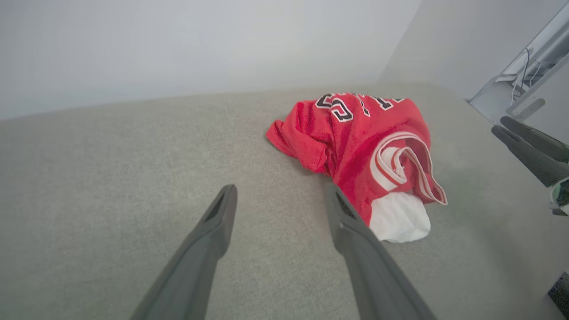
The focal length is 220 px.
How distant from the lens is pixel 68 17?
0.335m

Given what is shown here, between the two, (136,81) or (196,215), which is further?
(136,81)

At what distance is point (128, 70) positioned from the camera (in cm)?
43.7

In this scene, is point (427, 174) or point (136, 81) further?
point (136, 81)

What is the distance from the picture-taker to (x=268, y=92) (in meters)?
0.410

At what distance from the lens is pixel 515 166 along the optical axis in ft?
1.400

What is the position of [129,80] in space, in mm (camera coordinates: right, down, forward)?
(-325, -154, 454)

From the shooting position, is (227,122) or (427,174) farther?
(227,122)

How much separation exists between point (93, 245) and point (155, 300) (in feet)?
0.725

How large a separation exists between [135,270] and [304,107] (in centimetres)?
26.7

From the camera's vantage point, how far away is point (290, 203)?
0.268 m

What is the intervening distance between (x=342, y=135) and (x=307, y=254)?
0.147m

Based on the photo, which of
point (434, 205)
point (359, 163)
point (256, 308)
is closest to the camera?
point (256, 308)

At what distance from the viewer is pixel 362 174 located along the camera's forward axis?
235mm

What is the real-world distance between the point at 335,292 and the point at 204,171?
20.3 cm

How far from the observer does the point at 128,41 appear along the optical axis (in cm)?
39.9

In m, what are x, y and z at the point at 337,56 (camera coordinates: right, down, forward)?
(0.158, -0.282, 0.634)

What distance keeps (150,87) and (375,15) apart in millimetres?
597

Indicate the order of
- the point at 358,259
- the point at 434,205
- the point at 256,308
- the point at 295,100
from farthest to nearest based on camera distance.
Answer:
the point at 295,100
the point at 434,205
the point at 256,308
the point at 358,259

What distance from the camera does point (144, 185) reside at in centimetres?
25.1

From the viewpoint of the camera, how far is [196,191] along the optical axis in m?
0.257

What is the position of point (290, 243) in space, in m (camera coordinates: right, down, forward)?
(0.008, 0.099, 0.240)

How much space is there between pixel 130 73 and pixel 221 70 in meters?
0.188
